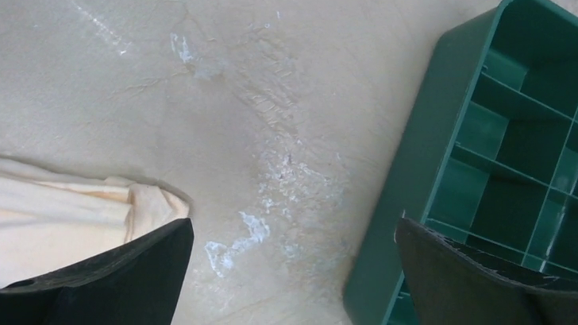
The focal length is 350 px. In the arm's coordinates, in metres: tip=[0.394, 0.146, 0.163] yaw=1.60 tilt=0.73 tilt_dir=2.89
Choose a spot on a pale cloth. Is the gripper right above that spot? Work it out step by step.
Pale cloth: pixel (41, 218)
Where the gripper would land: (251, 174)
Error right in the picture ≈ -0.150 m
Error up in the picture ≈ -0.023 m
Picture right, in the arm's axes = (cos(yaw), sin(yaw)) = (cos(1.60), sin(1.60)) = (-0.029, 1.000)
Picture up, in the arm's axes = (-sin(yaw), cos(yaw)) = (-1.000, -0.029)
Move = error right × picture right + error up × picture up = -0.150 × (-0.029, 1.000) + (-0.023) × (-1.000, -0.029) = (0.027, -0.149) m
New position = tip + move = (0.394, 0.146) + (0.027, -0.149) = (0.421, -0.003) m
Distance to move = √(0.027² + (-0.149)²) = 0.151 m
Lined up (within 0.02 m)? 0.151 ≥ 0.02, so no
